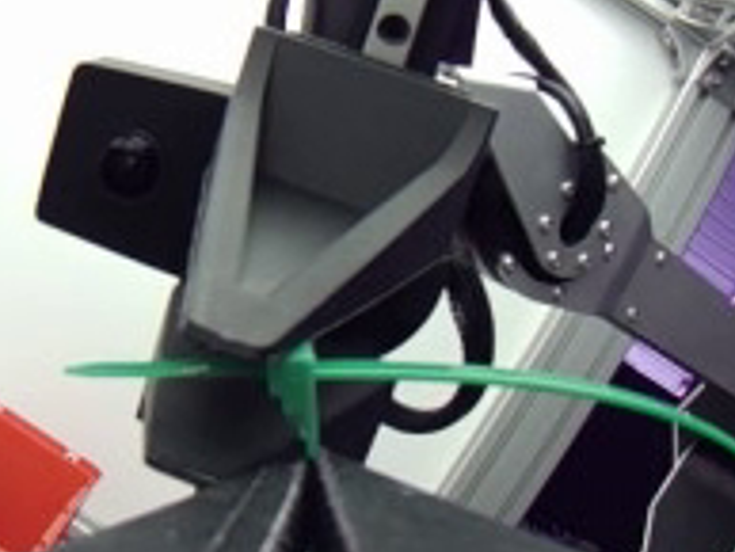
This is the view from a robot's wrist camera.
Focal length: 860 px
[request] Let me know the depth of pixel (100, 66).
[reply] 19.4 cm.
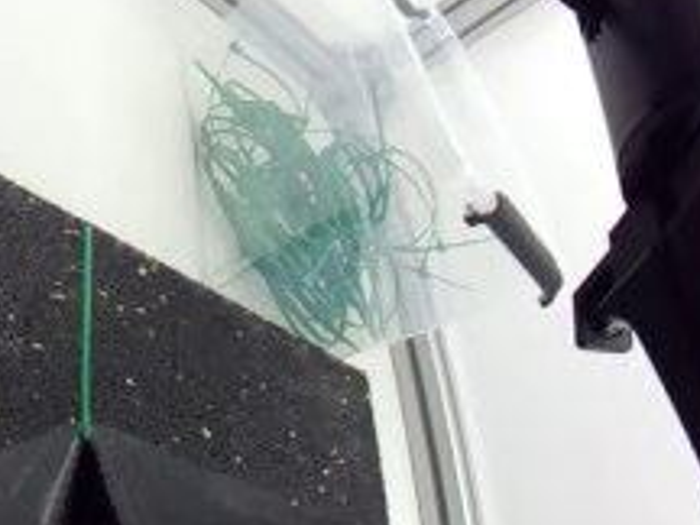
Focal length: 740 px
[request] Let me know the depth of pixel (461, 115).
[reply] 57.2 cm.
